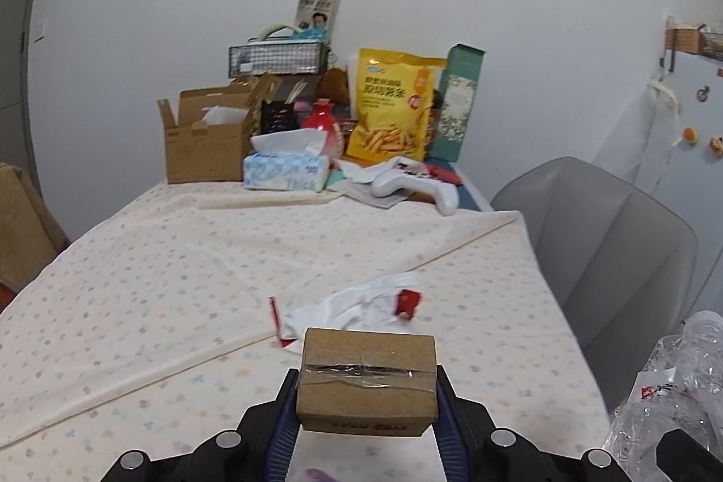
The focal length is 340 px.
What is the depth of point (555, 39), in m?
0.704
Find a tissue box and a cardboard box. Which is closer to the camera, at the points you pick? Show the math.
Tissue box: pixel (298, 172), depth ≈ 52.8 cm
Cardboard box: pixel (362, 381), depth ≈ 10.5 cm
Comparison: 10.5 < 52.8
Closer to the camera: cardboard box
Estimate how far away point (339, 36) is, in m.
0.777
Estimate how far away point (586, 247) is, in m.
0.578
